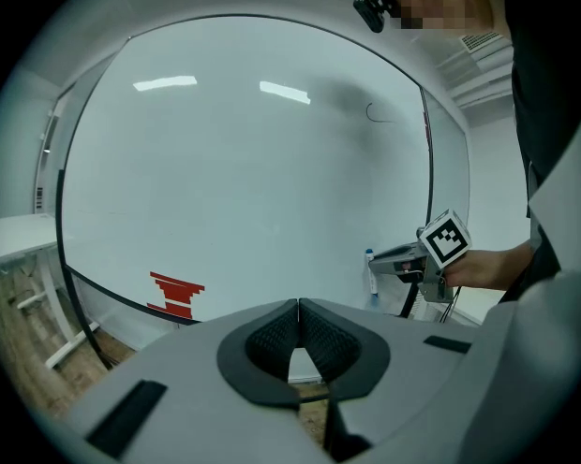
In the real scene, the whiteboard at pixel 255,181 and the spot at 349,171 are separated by 7in, point to point.
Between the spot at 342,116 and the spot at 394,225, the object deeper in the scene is the spot at 394,225.
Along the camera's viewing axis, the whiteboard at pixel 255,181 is 9in out.
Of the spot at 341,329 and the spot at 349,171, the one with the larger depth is the spot at 349,171.
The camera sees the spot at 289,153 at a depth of 10in.
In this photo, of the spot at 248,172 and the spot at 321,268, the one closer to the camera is the spot at 248,172.
